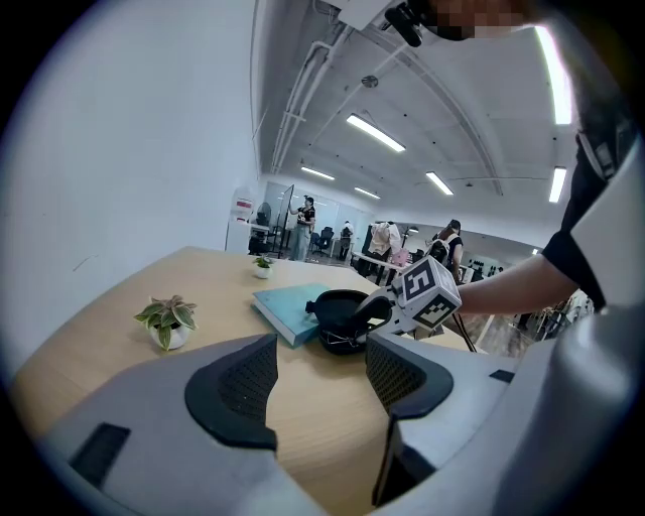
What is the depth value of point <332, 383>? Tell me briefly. 0.20m from the camera.
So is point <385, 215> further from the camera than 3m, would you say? yes
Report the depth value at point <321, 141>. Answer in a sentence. The camera is 3.83m from point <321, 141>.
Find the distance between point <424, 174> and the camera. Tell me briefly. Around 3.86m.
